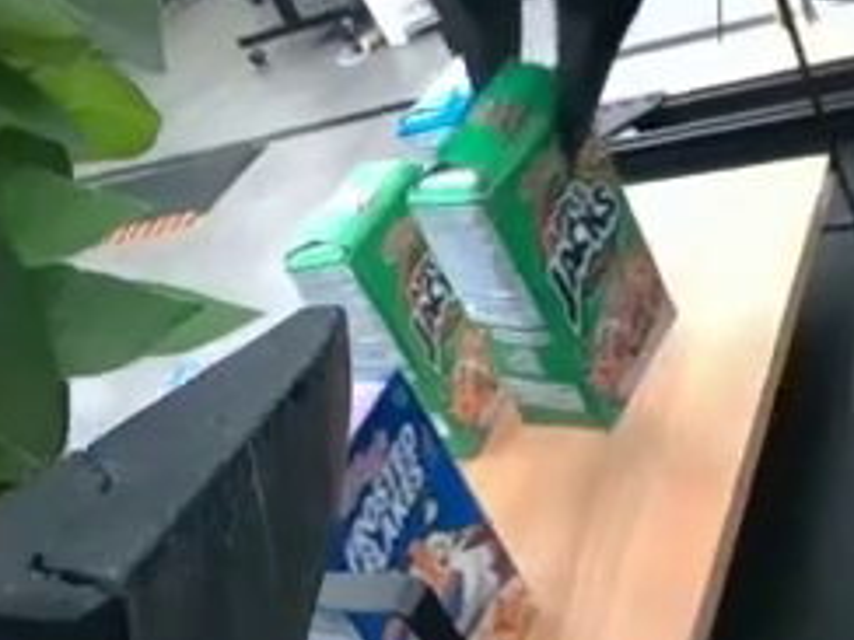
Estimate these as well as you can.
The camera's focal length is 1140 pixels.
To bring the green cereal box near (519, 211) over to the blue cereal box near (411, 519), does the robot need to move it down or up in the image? down
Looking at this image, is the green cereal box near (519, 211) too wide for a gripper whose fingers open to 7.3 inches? no
